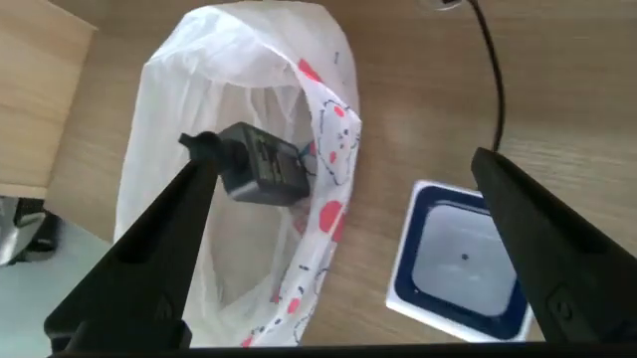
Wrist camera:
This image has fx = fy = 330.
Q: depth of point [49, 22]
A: Maybe 52.0 cm.
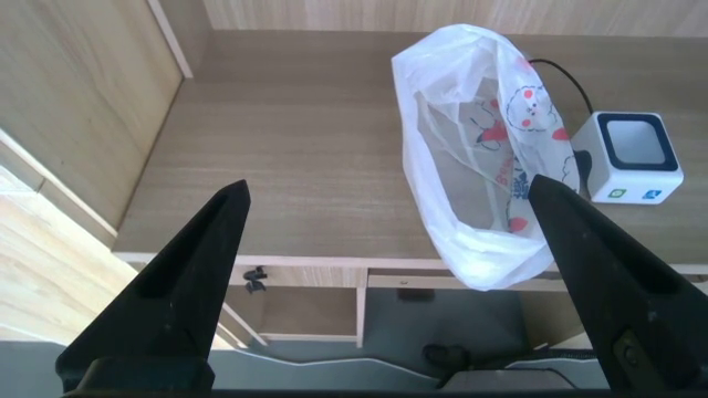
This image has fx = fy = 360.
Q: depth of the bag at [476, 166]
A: Maybe 52.7 cm.
